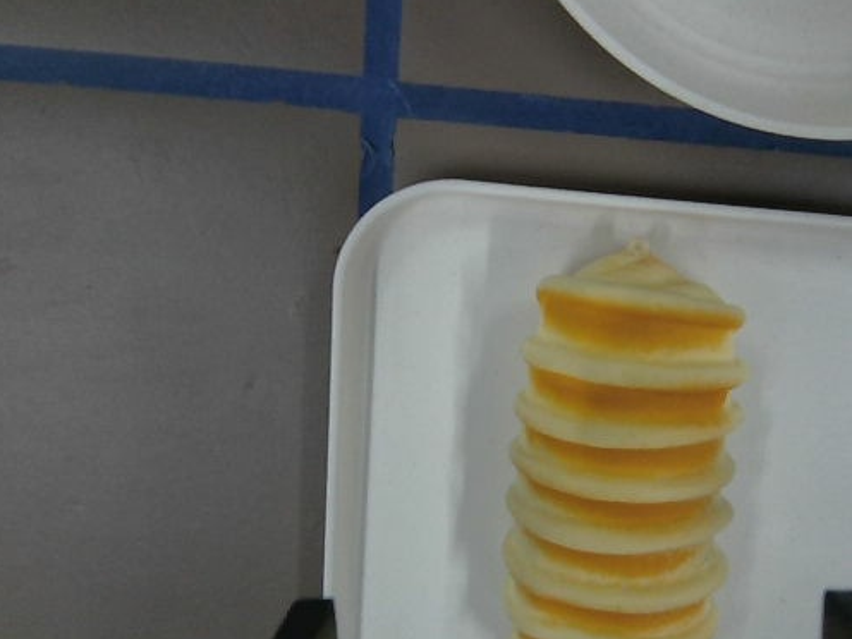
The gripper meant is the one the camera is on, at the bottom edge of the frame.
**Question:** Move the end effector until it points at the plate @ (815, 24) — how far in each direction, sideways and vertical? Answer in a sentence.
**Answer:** For a straight-on approach to the plate @ (815, 24), shift the end effector 6.8 centimeters right and 13.3 centimeters up.

